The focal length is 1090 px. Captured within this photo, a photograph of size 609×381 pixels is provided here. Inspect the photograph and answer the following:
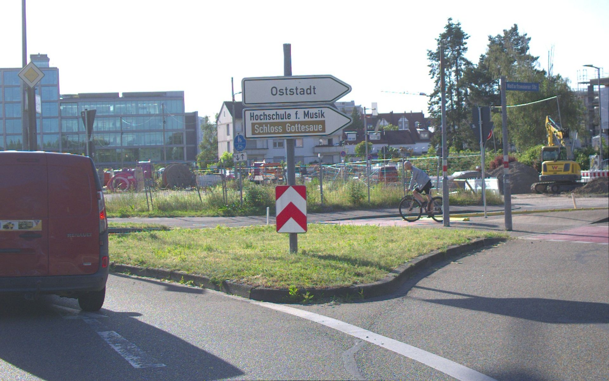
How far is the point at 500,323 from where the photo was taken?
10.6 metres

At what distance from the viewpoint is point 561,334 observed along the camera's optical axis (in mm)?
9842

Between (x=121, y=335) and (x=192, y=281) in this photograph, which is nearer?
(x=121, y=335)

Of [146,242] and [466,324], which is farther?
[146,242]

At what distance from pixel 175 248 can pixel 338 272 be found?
17.3ft

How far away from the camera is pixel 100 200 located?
11.3 metres

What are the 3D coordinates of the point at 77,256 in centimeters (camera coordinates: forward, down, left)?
(1106, 71, 229)

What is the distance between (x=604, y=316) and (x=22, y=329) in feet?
18.8

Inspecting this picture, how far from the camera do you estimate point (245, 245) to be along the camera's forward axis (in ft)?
63.3

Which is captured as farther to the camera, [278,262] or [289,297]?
[278,262]

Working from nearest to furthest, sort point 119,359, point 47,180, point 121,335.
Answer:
point 119,359 → point 121,335 → point 47,180

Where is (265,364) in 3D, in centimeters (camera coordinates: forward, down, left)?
(848, 137, 29)

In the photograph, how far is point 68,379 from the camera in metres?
7.87

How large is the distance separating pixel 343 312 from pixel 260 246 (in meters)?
7.80

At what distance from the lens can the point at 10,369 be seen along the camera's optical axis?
8.27m

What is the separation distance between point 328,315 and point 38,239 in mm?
3047

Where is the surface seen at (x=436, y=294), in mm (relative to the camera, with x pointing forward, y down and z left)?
(13067, 1291, -1610)

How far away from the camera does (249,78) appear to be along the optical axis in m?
17.0

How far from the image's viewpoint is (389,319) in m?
10.9

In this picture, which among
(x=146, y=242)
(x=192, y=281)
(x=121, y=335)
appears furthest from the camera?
(x=146, y=242)

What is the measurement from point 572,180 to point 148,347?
5167 cm

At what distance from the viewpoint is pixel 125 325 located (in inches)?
419

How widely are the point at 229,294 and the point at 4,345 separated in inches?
174
